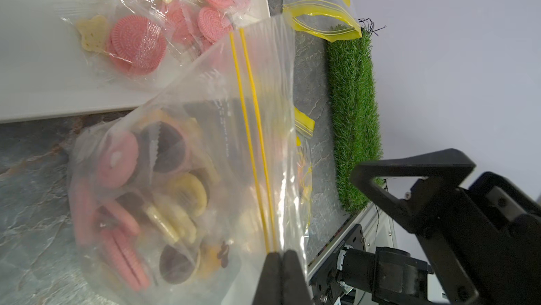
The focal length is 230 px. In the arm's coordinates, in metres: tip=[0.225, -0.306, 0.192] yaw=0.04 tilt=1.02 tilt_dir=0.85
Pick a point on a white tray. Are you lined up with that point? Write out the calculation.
White tray: pixel (14, 37)
Where the gripper would land if lowered vertically: (132, 222)
Error right in the picture ≈ -0.089 m
Error up in the picture ≈ 0.125 m
Picture right, in the arm's axes = (cos(yaw), sin(yaw)) = (cos(0.04), sin(0.04)) = (0.999, 0.040)
Picture up, in the arm's axes = (-sin(yaw), cos(yaw)) = (-0.040, 0.999)
Move = error right × picture right + error up × picture up = -0.089 × (0.999, 0.040) + 0.125 × (-0.040, 0.999) = (-0.094, 0.121) m
New position = tip + move = (0.225, -0.306) + (-0.094, 0.121) = (0.131, -0.185) m
Distance to move = √((-0.094)² + 0.121²) = 0.153 m
Lined up (within 0.02 m)? 0.153 ≥ 0.02, so no
